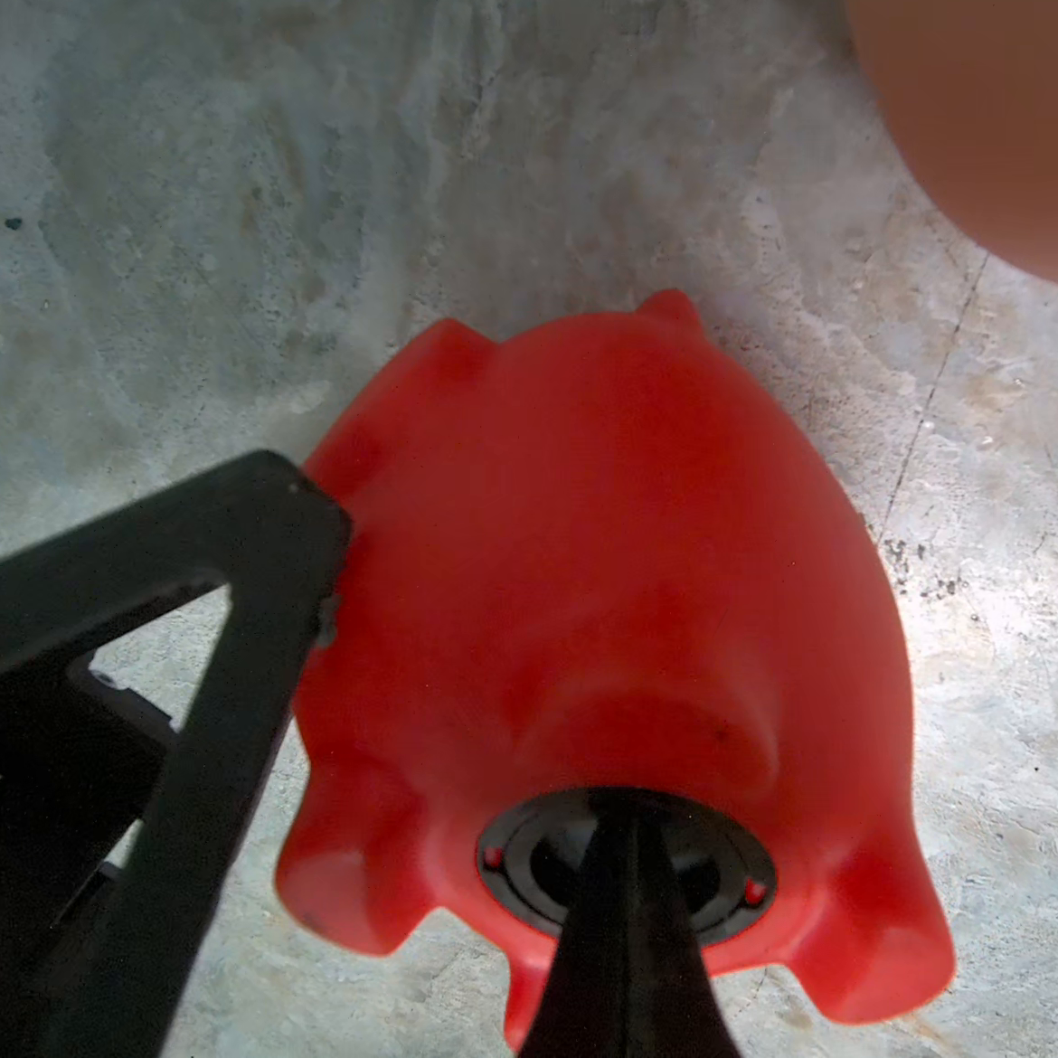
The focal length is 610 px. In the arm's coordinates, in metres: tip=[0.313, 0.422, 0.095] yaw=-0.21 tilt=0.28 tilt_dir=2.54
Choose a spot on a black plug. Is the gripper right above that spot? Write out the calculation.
Black plug: at (718, 875)
Where the gripper would land: (696, 585)
Gap right in the picture ≈ 0.016 m
Gap up in the picture ≈ 0.007 m (as if seen from straight overhead; perspective puts the point's pixel below the landing spot)
Picture right, in the arm's axes = (cos(yaw), sin(yaw)) = (cos(-0.21), sin(-0.21)) = (0.978, -0.208)
Picture up, in the arm's axes = (-sin(yaw), cos(yaw)) = (0.208, 0.978)
Move = gap right * picture right + gap up * picture up = 0.016 * (0.978, -0.208) + 0.007 * (0.208, 0.978) = (0.017, 0.004) m
Goal = tip + move = (0.313, 0.422) + (0.017, 0.004) = (0.330, 0.426) m
Distance to move = sqrt(0.017^2 + 0.004^2) = 0.017 m
Lined up (within 0.02 m)? 0.017 < 0.02, so yes
